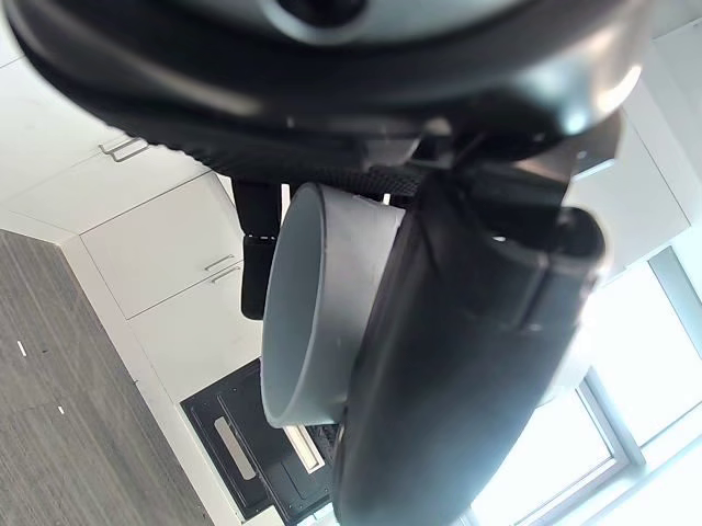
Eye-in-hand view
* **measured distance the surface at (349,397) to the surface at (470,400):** 3.2 cm
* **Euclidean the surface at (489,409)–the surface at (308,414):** 4.8 cm
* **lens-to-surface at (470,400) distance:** 6.2 cm
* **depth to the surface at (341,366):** 8.5 cm
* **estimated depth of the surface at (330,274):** 8.2 cm
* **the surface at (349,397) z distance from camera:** 8.3 cm
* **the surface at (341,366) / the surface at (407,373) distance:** 2.6 cm
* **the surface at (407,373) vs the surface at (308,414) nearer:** the surface at (407,373)
